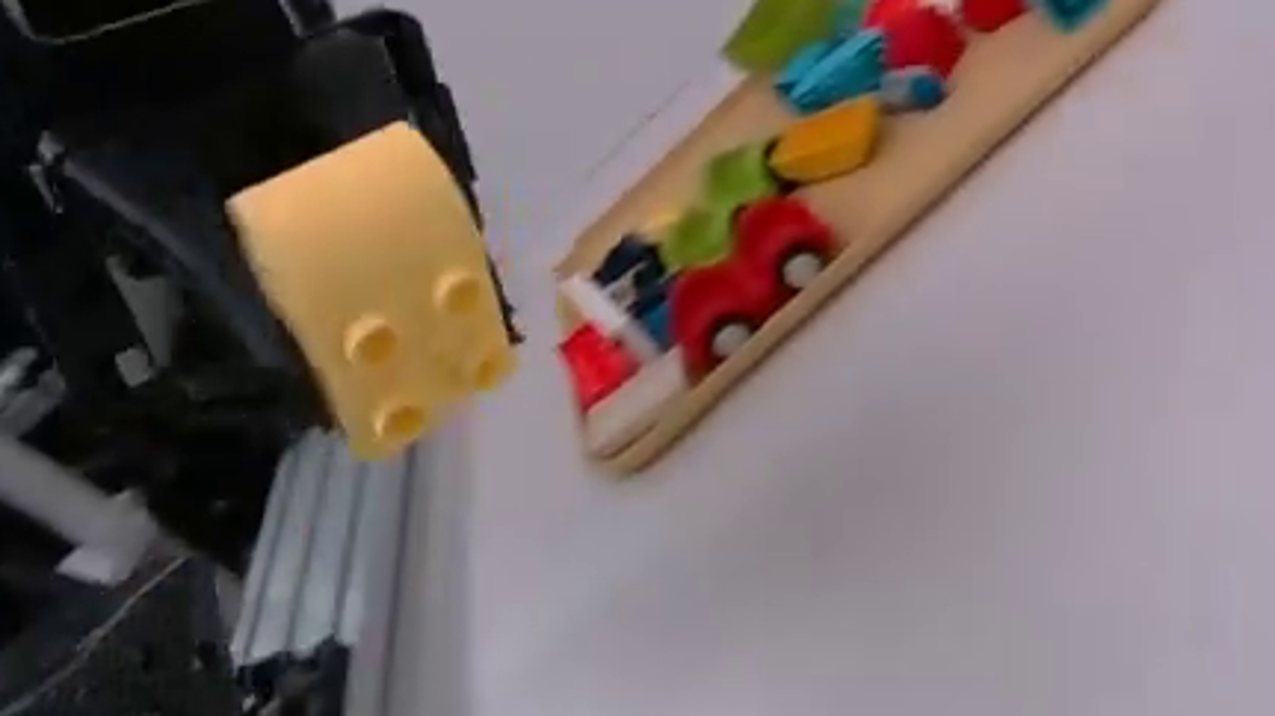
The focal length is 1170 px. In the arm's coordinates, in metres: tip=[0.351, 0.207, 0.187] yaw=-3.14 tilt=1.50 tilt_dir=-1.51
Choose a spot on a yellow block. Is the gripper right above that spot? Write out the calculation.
Yellow block: at (365, 250)
Spot straight below the gripper: below the picture
Offset right in the picture ≈ -0.067 m
Offset up in the picture ≈ 0.090 m
Picture right, in the arm's axes = (cos(yaw), sin(yaw)) = (cos(-3.14), sin(-3.14)) = (-1.000, -0.002)
Picture up, in the arm's axes = (-sin(yaw), cos(yaw)) = (0.002, -1.000)
Move = offset right · picture right + offset up · picture up = -0.067 · (-1.000, -0.002) + 0.090 · (0.002, -1.000) = (0.067, -0.090) m
New position = tip + move = (0.351, 0.207) + (0.067, -0.090) = (0.418, 0.117) m
Length of the move = √(0.067² + (-0.090)²) = 0.112 m
Lined up (within 0.02 m)? 0.112 ≥ 0.02, so no
